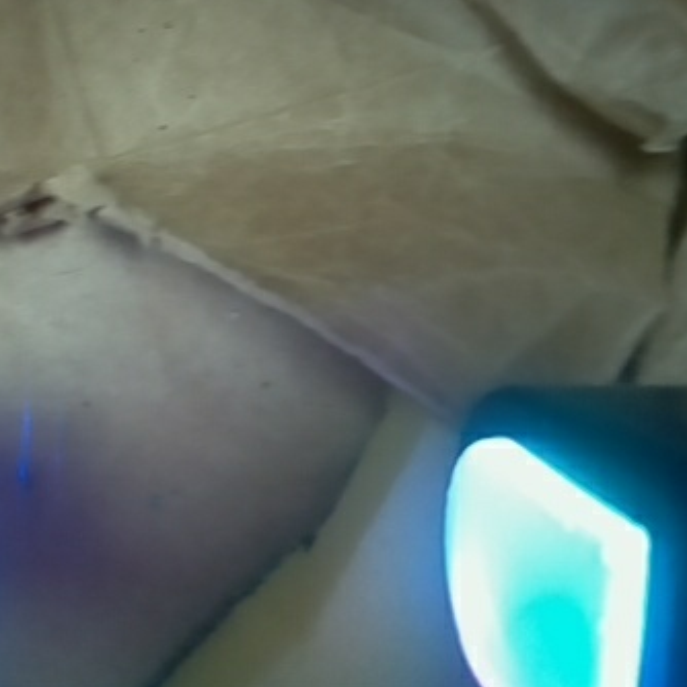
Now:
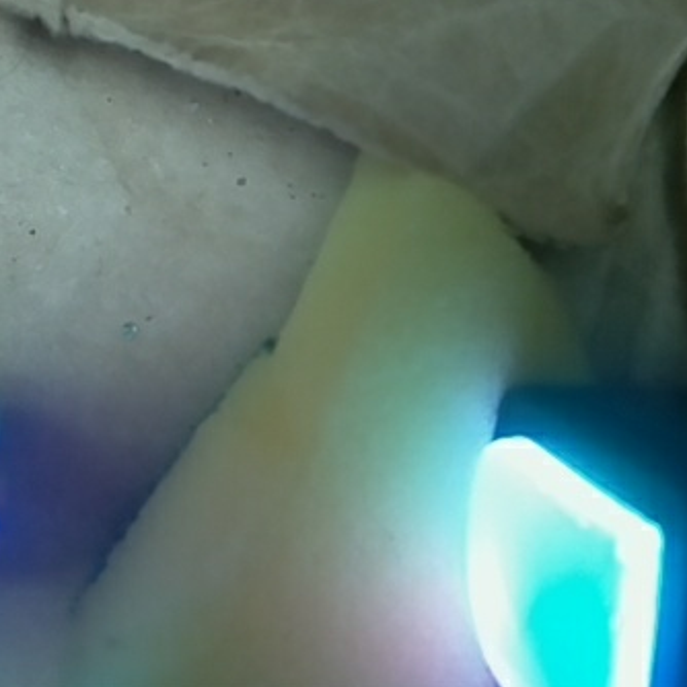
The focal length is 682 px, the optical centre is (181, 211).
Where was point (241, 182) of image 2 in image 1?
[265, 385]
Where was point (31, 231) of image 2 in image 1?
[86, 403]
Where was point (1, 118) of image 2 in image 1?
[74, 303]
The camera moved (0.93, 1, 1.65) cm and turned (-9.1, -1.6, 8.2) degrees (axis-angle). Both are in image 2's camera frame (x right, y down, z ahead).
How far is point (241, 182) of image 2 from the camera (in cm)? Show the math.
In image 1: (265, 385)
Lens distortion: small
Without the rotation = (265, 385) rotated by (9.1, 1.6, -8.2) degrees = (298, 259)
Shift in y = 259 - 182 = 77 px
Pixels from centre = 259 - 211 = 48 px
Depth = (focal length · move down - pixels from centre · move ahead) / shift = (682 · 1 - 48 · 1.65) / 77 = (682 - 79.2) / 77 = 602.8 / 77 = 7.8 cm
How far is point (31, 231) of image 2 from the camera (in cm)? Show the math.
In image 1: (86, 403)
Lens distortion: small
Without the rotation = (86, 403) rotated by (9.1, 1.6, -8.2) degrees = (128, 300)
Shift in x = 128 - 31 = 97 px
Pixels from centre = 128 - 181 = -53 px
Depth = (focal length · move right - pixels from centre · move ahead) / shift = (682 · 0.93 - (-53) · 1.65) / 97 = (634.26 - (-87.45)) / 97 = 721.71 / 97 = 7.4 cm
